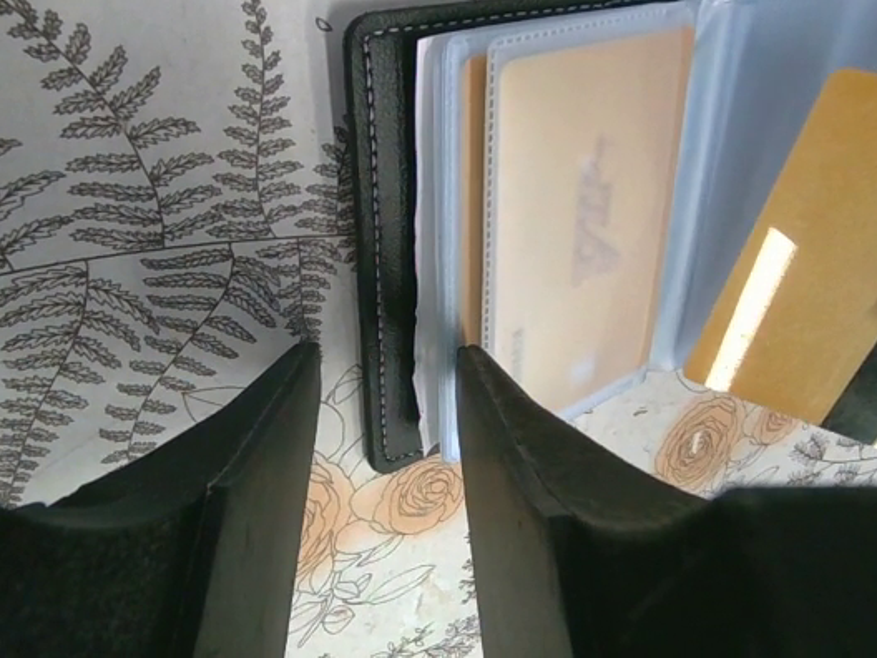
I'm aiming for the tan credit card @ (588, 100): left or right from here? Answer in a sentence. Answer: In the photo, the tan credit card @ (588, 100) is found to the right of the gripper.
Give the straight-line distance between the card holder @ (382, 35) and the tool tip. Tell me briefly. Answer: The card holder @ (382, 35) lies roughly 6.4 centimeters from the fingertips.
